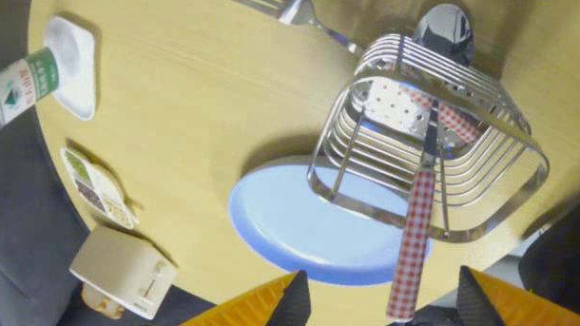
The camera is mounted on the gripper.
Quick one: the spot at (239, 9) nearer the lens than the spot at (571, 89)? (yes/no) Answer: no
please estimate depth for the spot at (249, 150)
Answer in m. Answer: 0.278
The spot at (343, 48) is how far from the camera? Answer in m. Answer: 0.196
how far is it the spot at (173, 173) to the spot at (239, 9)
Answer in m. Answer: 0.219
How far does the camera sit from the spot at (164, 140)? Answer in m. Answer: 0.324
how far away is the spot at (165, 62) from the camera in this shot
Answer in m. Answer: 0.266
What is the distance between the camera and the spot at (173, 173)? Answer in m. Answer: 0.349
